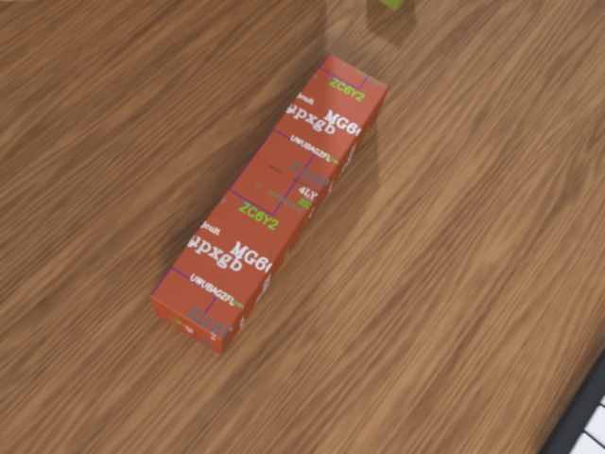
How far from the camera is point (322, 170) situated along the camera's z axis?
35.7cm

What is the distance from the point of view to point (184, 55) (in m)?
0.426

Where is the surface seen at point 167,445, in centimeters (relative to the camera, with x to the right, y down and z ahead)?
(-7.0, 11.4, 32.4)

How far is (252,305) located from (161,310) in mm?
51

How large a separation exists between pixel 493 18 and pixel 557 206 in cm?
15.9

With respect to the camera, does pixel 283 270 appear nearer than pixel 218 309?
No

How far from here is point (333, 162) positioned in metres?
0.360

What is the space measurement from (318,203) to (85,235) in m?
0.139

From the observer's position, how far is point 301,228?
1.190 feet

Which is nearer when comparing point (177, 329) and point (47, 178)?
point (177, 329)

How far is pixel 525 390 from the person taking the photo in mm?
357

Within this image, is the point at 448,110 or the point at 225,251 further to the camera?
the point at 448,110

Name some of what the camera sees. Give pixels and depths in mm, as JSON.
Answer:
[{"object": "box", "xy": [268, 206], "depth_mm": 344}]

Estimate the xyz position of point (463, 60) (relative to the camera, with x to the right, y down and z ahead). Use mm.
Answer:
(117, -121, 450)

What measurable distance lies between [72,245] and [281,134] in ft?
0.453

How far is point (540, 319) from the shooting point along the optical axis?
0.375 m

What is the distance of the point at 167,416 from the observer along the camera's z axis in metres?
0.330

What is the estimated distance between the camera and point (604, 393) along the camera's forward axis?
13.64 inches
